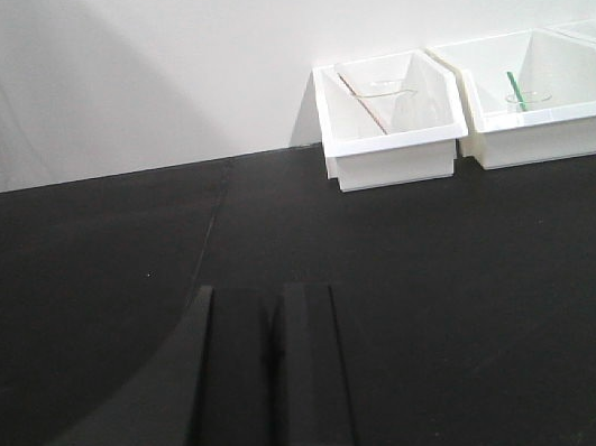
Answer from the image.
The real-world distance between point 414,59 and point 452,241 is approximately 34.2 cm.
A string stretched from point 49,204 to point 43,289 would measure 26.0 cm.
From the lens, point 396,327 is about 41.3 cm away.
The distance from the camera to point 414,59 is 75.4 cm.
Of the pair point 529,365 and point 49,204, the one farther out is point 49,204.
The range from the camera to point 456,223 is 54.0 cm.
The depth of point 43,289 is 55.7 cm.
